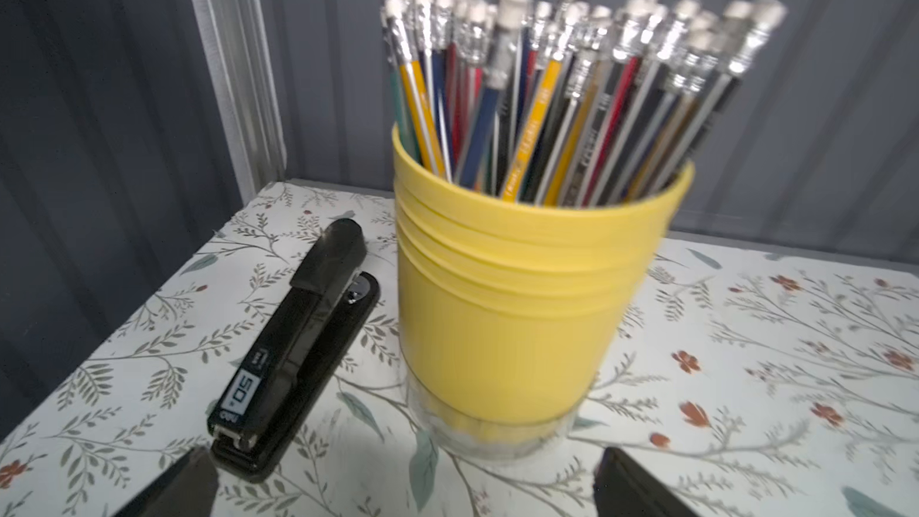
**Question:** If both were identical tools, which would look smaller to this wrist camera, the black stapler located at (x=294, y=347) or the yellow pencil cup located at (x=523, y=316)?
**Answer:** the black stapler

**Question:** If I tell someone to run a cable straight from the camera to one object, which needs more cable, the black stapler located at (x=294, y=347) or the yellow pencil cup located at (x=523, y=316)?
**Answer:** the black stapler

**Question:** Would pulling the yellow pencil cup located at (x=523, y=316) toward the black stapler located at (x=294, y=347) mean dragging it to the right in the image?
**Answer:** no

**Question:** If the yellow pencil cup located at (x=523, y=316) tows the black stapler located at (x=294, y=347) behind it, which way is the pair heading in the image, left or right?
**Answer:** right

